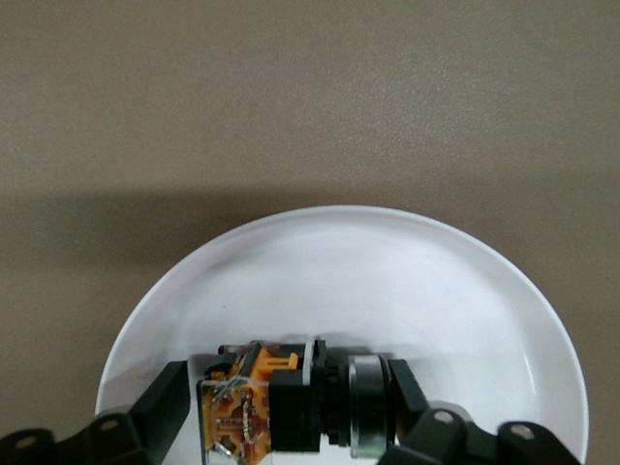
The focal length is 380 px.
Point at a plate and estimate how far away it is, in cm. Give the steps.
Pixel: (394, 283)
Edges: (143, 300), (571, 343)
Span in the image = √((571 - 143)² + (343 - 300)²) = 430 px
Actual span ≈ 15.5 cm
Distance from the camera = focal length · actual span / span in the image = 380 · 15.5 / 430 = 13.7 cm
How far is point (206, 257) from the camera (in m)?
0.135
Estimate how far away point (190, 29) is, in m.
0.134
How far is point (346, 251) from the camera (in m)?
0.141
